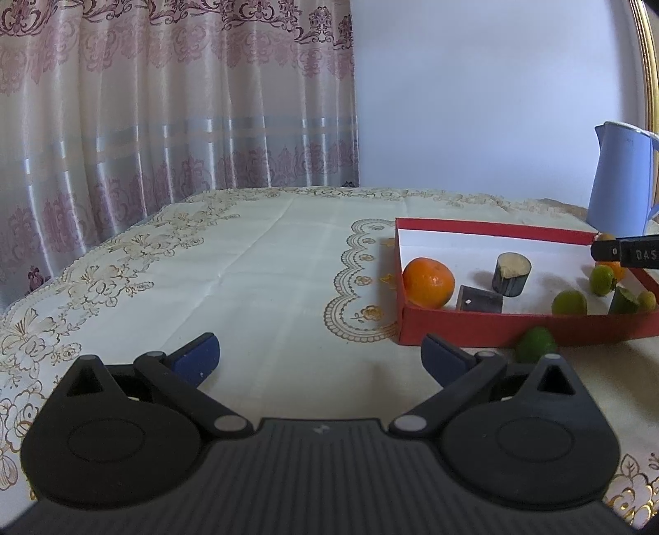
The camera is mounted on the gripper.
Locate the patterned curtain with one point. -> (165, 103)
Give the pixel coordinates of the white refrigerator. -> The camera can't see the white refrigerator from here.
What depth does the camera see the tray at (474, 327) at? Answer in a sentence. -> Looking through the camera, the tray at (474, 327) is about 7.5 inches away.
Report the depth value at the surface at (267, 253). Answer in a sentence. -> The scene depth at the surface at (267, 253) is 14.3 inches.
